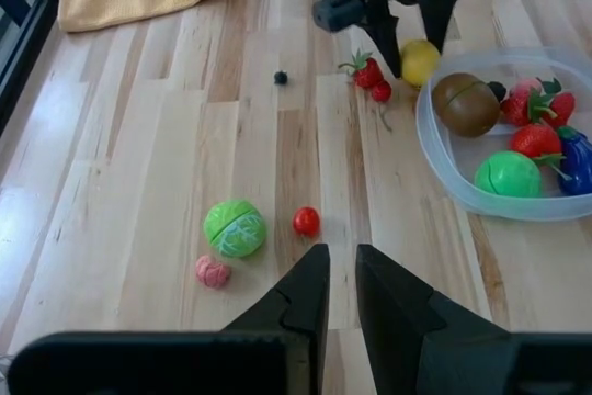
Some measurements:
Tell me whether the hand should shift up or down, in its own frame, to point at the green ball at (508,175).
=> In the tool frame, pointing straight at the green ball at (508,175) requires the gripper to move down.
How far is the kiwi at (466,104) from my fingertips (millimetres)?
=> Straight-line range from the fingertips to the kiwi at (466,104): 261 mm.
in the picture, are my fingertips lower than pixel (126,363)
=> No.
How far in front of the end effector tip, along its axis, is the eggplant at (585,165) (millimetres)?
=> The along-axis distance from the fingertips to the eggplant at (585,165) works out to 189 mm.
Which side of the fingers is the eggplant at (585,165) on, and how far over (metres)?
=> Taken left-right from the claw, the eggplant at (585,165) is located 0.213 m right.
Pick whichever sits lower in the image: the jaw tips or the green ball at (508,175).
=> In the image, the jaw tips appear lower than the green ball at (508,175).
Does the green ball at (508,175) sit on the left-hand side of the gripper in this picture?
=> no
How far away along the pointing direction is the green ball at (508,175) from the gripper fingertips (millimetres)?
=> The approach-axis offset between the TCP and the green ball at (508,175) is 173 mm.
